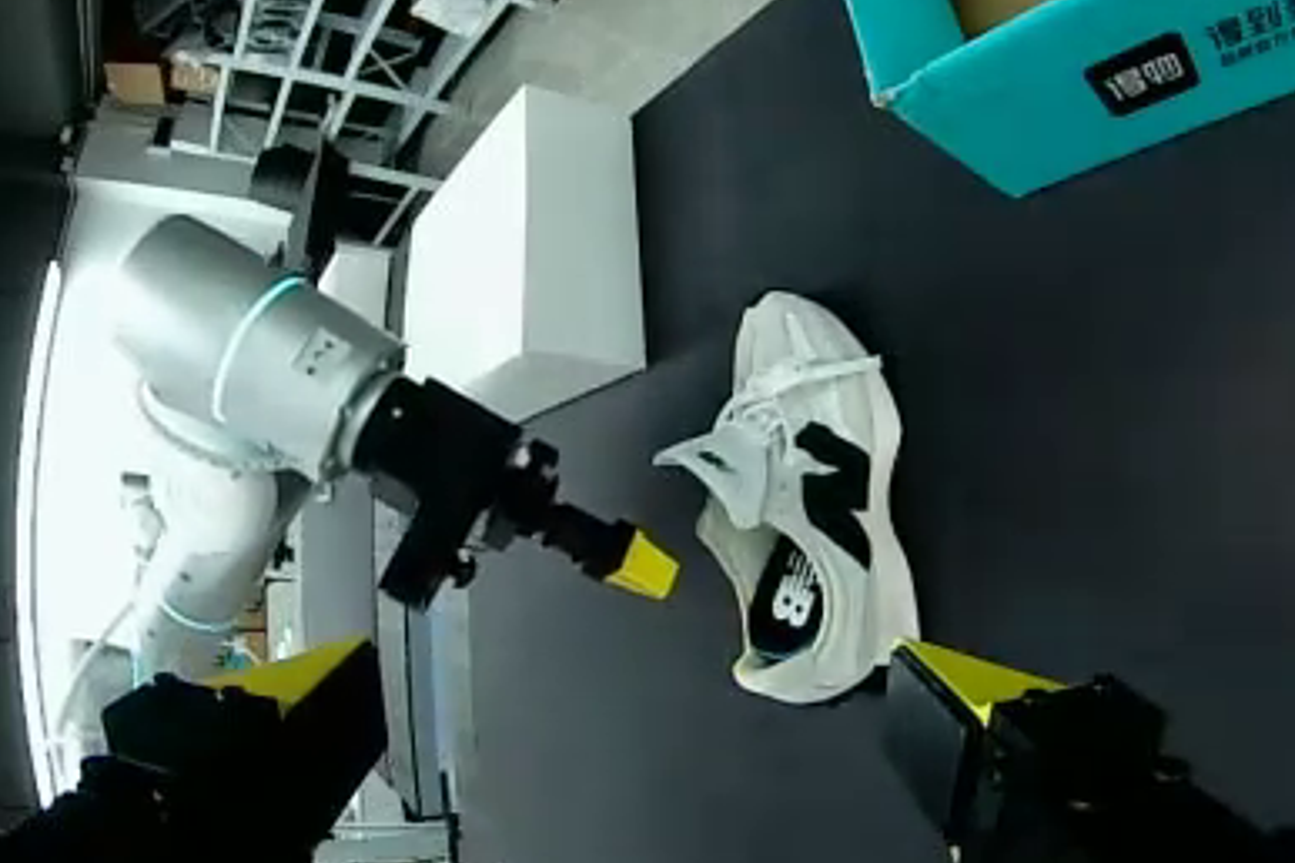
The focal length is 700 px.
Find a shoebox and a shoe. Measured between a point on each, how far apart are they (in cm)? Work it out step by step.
Shoebox: at (1042, 65), depth ≈ 26.2 cm
Shoe: at (798, 456), depth ≈ 42.9 cm
Difference in the image plane ≈ 21.2 cm
Depth difference = 42.9 − 26.2 = 16.7 cm
Total distance = √(difference in the image plane² + depth difference²) = √(21.2² + 16.7²) = 27.0 cm
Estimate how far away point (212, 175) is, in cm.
410.0
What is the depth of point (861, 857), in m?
0.421
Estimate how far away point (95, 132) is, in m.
3.655
